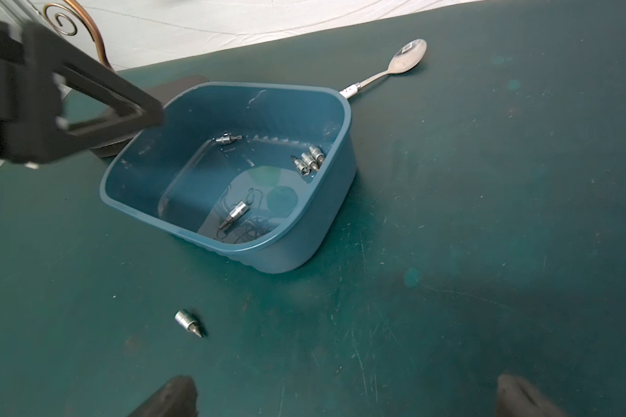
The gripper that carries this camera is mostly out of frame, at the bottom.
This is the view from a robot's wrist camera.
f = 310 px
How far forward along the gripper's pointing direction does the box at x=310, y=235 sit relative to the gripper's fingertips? 16 centimeters
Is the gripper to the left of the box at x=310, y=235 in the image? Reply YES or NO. NO
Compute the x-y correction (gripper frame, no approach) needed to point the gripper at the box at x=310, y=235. left 2 centimeters / down 4 centimeters
